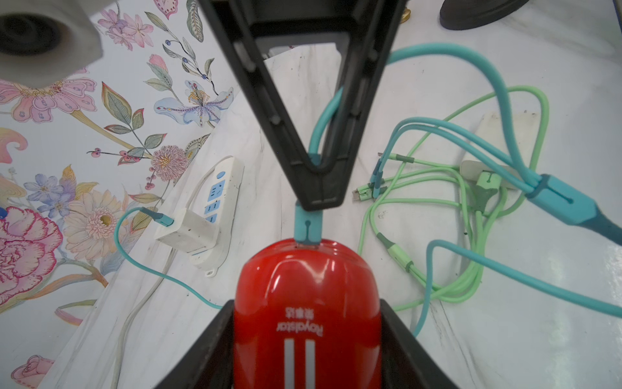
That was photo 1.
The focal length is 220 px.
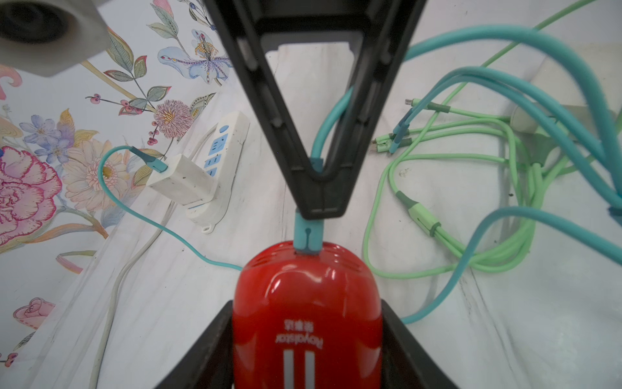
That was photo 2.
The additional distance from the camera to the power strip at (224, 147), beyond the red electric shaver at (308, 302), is 26.6 cm.
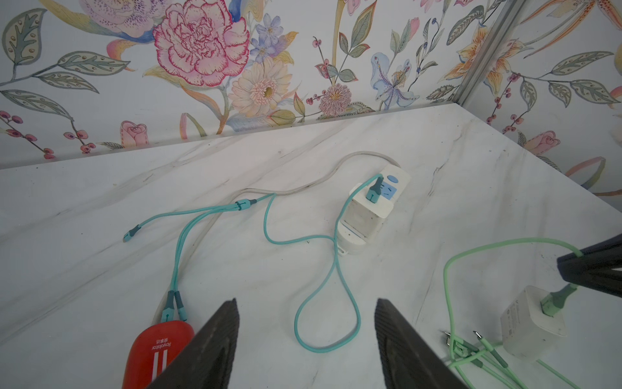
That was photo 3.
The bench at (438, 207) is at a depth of 39.2 cm.
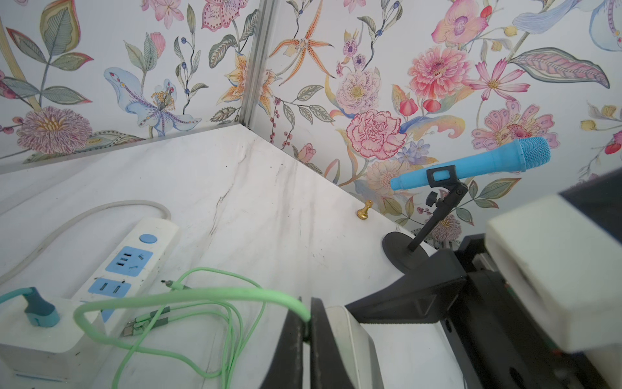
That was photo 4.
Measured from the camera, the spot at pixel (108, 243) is 29.3 cm away.
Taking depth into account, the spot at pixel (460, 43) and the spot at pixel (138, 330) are 72.5 cm apart.
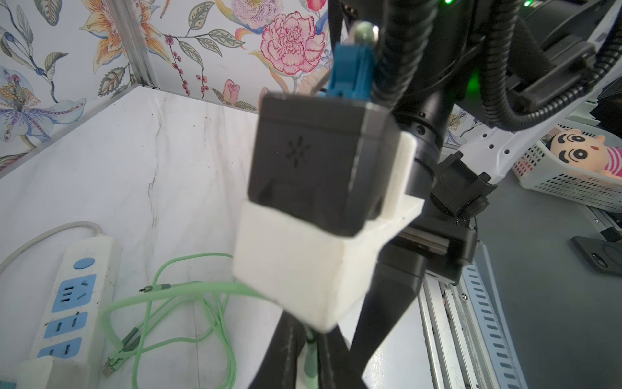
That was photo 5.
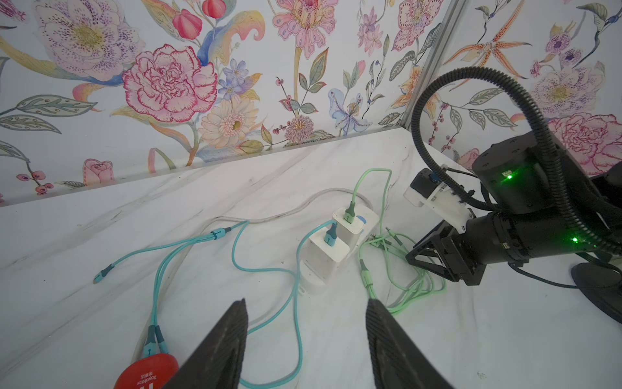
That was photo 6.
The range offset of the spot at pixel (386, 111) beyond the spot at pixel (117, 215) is 40.2 cm.
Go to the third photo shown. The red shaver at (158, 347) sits 19.8 cm from the camera.
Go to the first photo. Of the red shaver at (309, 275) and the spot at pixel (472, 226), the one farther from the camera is the spot at pixel (472, 226).
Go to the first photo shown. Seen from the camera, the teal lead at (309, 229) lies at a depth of 7.3 cm.
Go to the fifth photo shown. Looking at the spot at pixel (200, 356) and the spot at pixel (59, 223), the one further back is the spot at pixel (59, 223).
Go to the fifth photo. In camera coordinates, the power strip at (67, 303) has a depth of 24.5 cm.
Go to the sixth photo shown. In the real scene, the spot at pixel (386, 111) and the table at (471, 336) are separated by 65.0 cm, point to point.
